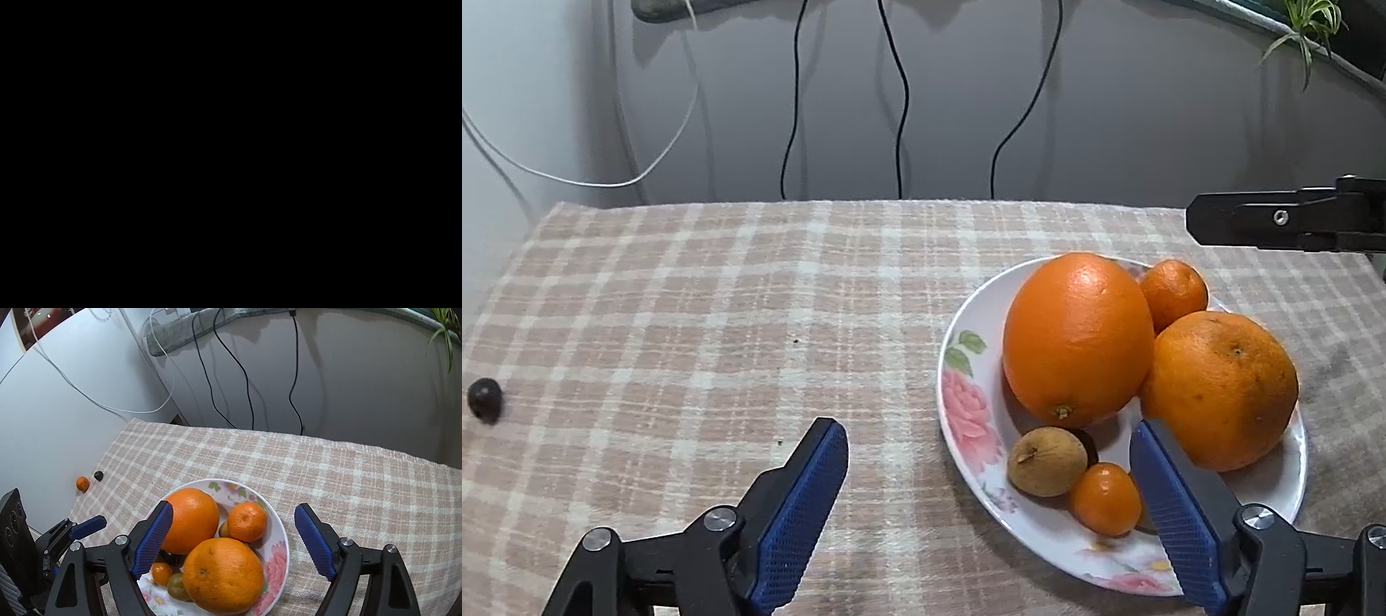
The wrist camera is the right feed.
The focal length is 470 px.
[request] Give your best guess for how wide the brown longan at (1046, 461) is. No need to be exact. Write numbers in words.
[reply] Three centimetres
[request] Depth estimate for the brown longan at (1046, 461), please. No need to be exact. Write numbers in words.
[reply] Fifteen centimetres
